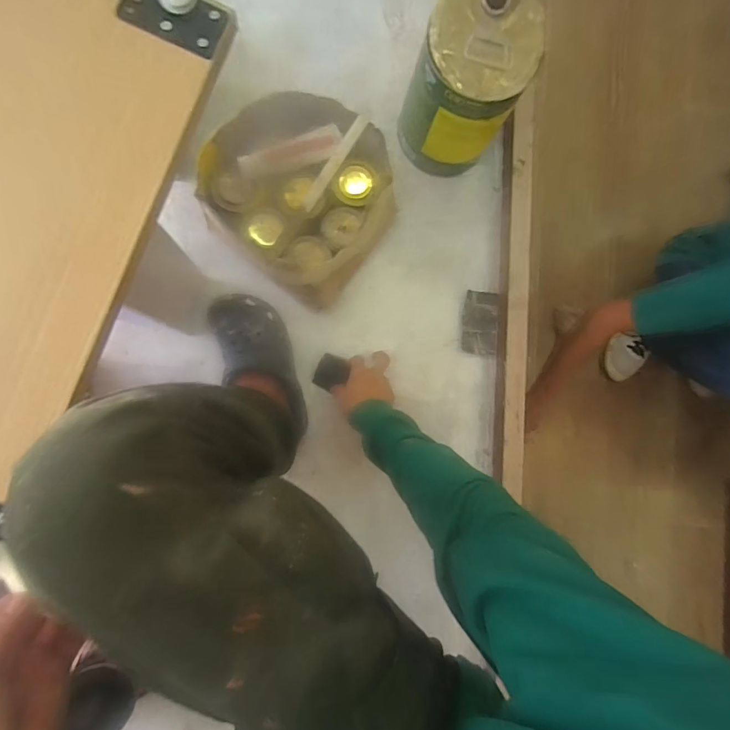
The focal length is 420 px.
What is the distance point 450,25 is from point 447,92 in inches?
2.84

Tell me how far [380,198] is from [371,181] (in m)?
0.028

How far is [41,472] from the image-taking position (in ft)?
0.700

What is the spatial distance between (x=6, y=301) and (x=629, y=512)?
4.502 feet

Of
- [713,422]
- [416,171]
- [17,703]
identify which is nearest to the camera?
[17,703]

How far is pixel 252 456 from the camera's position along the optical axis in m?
0.354

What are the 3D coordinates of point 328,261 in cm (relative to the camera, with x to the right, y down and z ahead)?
(-5.5, -15.0, 63.9)

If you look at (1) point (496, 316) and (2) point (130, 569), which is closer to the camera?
(2) point (130, 569)

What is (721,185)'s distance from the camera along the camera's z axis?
1.287 meters

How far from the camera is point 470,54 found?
0.579 metres

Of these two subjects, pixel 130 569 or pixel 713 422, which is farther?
pixel 713 422

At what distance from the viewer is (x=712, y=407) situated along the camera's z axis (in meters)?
1.118

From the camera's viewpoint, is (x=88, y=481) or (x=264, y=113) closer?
(x=88, y=481)

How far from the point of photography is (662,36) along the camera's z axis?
1273 mm

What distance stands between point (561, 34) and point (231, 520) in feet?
4.943

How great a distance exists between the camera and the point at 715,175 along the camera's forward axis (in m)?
1.288

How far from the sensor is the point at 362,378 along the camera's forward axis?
62.4cm

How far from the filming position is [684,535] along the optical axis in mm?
1149

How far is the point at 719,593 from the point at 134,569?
5.006 ft

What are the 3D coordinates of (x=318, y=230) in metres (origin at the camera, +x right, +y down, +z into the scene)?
(-0.072, -0.202, 0.660)

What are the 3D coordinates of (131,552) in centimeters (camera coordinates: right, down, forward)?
(-12.3, 9.9, 21.6)

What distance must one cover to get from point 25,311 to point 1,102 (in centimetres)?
17.8

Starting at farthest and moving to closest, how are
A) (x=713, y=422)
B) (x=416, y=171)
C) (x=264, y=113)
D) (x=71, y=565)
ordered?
(x=713, y=422) → (x=416, y=171) → (x=264, y=113) → (x=71, y=565)
